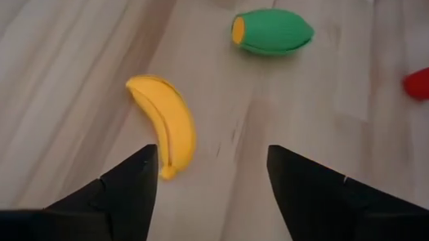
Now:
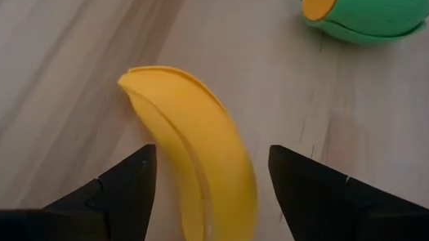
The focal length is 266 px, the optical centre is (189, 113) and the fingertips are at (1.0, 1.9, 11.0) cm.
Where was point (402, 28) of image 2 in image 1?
[292, 45]
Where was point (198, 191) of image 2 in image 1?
[167, 142]
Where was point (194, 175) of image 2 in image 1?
[165, 134]
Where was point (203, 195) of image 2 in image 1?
[168, 144]
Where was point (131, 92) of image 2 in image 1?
[134, 90]
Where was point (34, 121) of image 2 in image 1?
[80, 113]
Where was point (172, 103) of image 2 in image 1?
[156, 98]
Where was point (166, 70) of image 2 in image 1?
[150, 80]
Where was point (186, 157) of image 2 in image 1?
[161, 125]
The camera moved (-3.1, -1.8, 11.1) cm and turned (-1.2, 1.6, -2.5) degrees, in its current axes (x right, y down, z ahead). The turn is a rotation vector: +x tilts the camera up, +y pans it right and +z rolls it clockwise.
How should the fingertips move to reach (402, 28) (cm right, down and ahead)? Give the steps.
Match in image 1: (292, 45)
Lens distortion: small
With the camera's turn undone = (292, 45) rotated by (1.2, -1.6, 2.5) degrees = (287, 44)
Parallax in x = 287 - 402 = -115 px
Pixels from centre = 287 - 189 = 98 px
Depth = (focal length * move right - pixels from centre * move ahead) / parallax = (266 * (-3.1) - 98 * 11.1) / (-115) = (-824.6 - 1087.8) / (-115) = -1912.4 / (-115) = 16.6 cm
Right of the camera: about 13.5 cm
Down from the camera: about -5.5 cm
Offset = (right, down, depth) - fingertips = (13.5, -5.5, 16.6) - (1.0, 1.9, 11.0) = (12.5, -7.4, 5.6) cm
Between the fingers? no
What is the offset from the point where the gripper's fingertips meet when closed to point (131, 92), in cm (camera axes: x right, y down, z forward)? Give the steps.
Match in image 1: (134, 90)
Lens distortion: small, but there's too little parallax to triangulate reliably
Depth by eye: about 12.3 cm
Right of the camera = (x - centre x) * depth / focal length = (131 - 189) * 12.3 / 266 = -2.7 cm
Down from the camera = (y - centre y) * depth / focal length = (92 - 113) * 12.3 / 266 = -1.0 cm
Offset = (right, down, depth) - fingertips = (-2.7, -1.0, 12.3) - (1.0, 1.9, 11.0) = (-3.7, -2.9, 1.3) cm
Between the fingers? no
